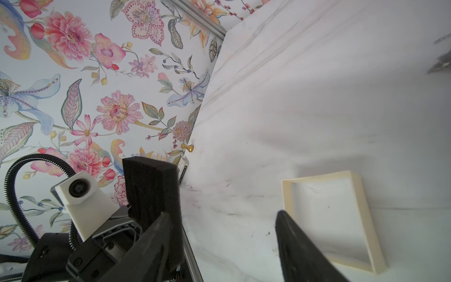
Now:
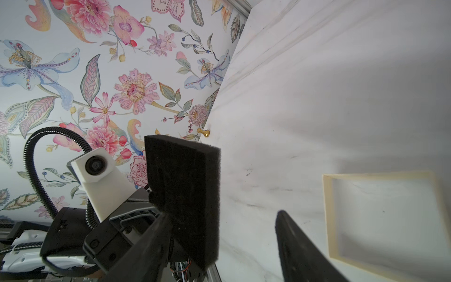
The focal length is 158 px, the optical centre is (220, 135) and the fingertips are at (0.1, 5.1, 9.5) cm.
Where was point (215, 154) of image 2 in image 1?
[172, 171]
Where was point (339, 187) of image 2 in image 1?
[297, 189]
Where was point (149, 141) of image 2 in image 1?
[126, 162]
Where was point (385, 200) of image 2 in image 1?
[329, 197]
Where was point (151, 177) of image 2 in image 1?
[129, 194]
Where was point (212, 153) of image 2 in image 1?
[170, 170]
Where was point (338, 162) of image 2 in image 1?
[296, 168]
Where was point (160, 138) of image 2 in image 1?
[136, 161]
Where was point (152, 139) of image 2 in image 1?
[128, 161]
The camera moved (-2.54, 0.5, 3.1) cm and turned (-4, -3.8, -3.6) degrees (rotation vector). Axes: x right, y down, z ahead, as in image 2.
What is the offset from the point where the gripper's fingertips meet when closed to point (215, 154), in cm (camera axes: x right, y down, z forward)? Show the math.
In image 1: (172, 171)
Lens distortion: small
With the camera's turn undone = (172, 171) rotated by (4, 3.8, 3.6) degrees = (182, 156)
Disparity in x = 182 - 215 = -33 px
Pixels from centre = 182 - 220 = -38 px
Depth = (focal length × move right - pixels from centre × move ahead) / disparity = (158 × (-2.54) - (-38) × 3.1) / (-33) = (-401.32 - (-117.8)) / (-33) = -283.52 / (-33) = 8.6 cm
Right of the camera = (x - centre x) × depth / focal length = (215 - 220) × 8.6 / 158 = -0.3 cm
Down from the camera = (y - centre y) × depth / focal length = (154 - 135) × 8.6 / 158 = 1.0 cm
Offset = (right, down, depth) - fingertips = (-0.3, 1.0, 8.6) - (0.1, 5.1, 9.5) = (-0.4, -4.1, -0.9) cm
If I closed now, would that point be between the fingertips? no
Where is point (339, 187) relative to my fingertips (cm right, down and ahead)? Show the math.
In image 1: (297, 189)
Lens distortion: small
With the camera's turn undone = (297, 189) rotated by (4, 3.8, 3.6) degrees = (305, 184)
Disparity in x = 305 - 339 = -34 px
Pixels from centre = 305 - 220 = 85 px
Depth = (focal length × move right - pixels from centre × move ahead) / disparity = (158 × (-2.54) - 85 × 3.1) / (-34) = (-401.32 - 263.5) / (-34) = -664.82 / (-34) = 19.6 cm
Right of the camera ≈ 14.8 cm
Down from the camera ≈ 6.1 cm
Offset = (right, down, depth) - fingertips = (14.8, 6.1, 19.6) - (0.1, 5.1, 9.5) = (14.7, 1.0, 10.1) cm
If I closed now, would that point be between the fingertips? no
